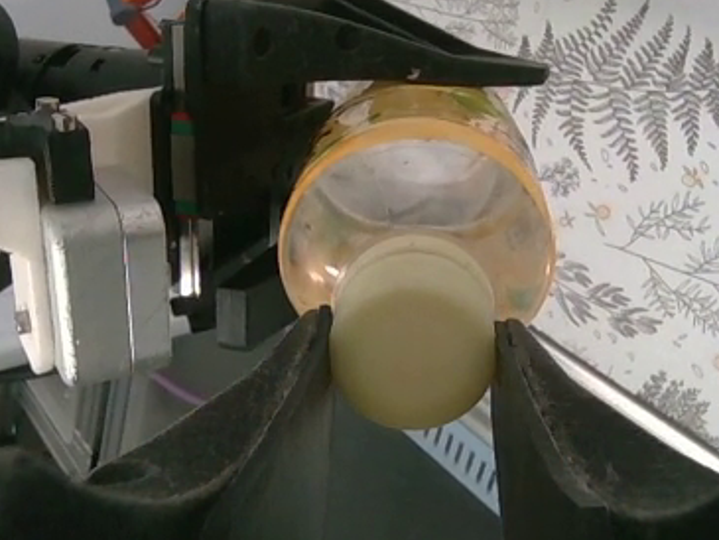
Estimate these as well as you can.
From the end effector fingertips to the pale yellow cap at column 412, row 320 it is 0.6 in.
